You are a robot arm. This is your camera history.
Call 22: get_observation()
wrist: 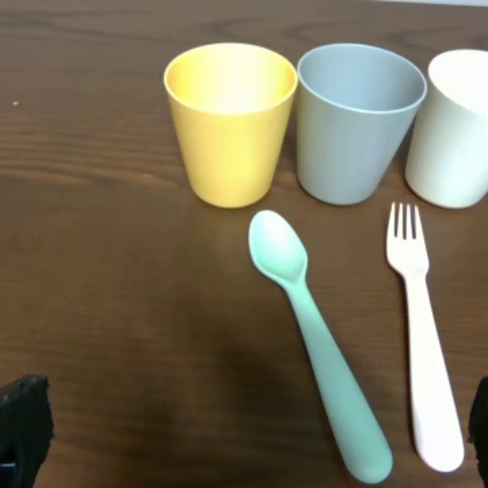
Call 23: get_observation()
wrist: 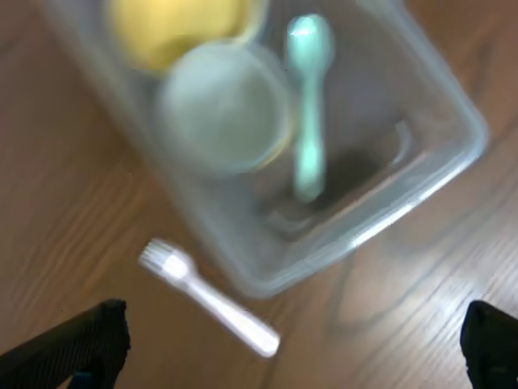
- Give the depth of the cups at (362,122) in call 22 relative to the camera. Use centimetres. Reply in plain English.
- It's 24.1 centimeters away.
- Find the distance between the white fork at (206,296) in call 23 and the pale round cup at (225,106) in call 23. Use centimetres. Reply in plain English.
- Approximately 21.0 centimeters.
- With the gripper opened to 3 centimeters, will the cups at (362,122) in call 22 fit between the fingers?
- Nope
